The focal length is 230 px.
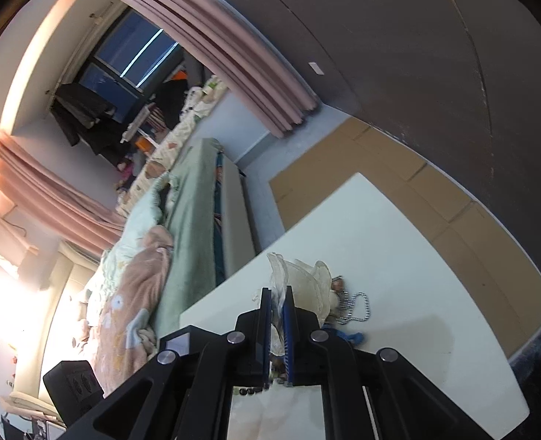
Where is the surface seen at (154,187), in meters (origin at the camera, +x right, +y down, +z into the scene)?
(-0.568, -0.164, 0.996)

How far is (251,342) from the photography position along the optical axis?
3.12 inches

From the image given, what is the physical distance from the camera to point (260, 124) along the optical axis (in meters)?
1.67

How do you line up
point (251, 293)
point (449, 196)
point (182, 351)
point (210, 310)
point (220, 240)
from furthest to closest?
point (220, 240) → point (449, 196) → point (210, 310) → point (251, 293) → point (182, 351)

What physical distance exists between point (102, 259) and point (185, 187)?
91.9cm

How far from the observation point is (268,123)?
4.955 ft

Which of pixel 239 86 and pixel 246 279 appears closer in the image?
pixel 246 279

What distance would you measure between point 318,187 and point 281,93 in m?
0.80

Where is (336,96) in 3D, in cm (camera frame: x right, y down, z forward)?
(39.3, -75.7, 119.0)

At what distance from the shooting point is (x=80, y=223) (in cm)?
164.6

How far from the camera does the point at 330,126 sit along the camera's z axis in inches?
52.58

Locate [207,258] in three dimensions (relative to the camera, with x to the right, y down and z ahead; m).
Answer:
(-0.194, 0.117, 0.675)

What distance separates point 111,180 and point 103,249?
0.78 m

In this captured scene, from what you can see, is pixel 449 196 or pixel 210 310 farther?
pixel 449 196

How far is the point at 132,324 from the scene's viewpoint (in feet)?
1.48

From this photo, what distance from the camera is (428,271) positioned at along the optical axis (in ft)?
0.56

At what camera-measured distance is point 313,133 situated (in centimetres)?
143.1

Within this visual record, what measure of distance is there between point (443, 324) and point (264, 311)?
16.1cm

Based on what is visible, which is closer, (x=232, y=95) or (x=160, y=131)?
(x=232, y=95)

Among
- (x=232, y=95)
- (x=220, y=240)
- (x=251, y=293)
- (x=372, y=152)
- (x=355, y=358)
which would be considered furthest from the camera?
(x=232, y=95)

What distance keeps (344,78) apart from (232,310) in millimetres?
1059

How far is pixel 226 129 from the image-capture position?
5.360ft

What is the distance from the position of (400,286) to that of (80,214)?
2397 millimetres
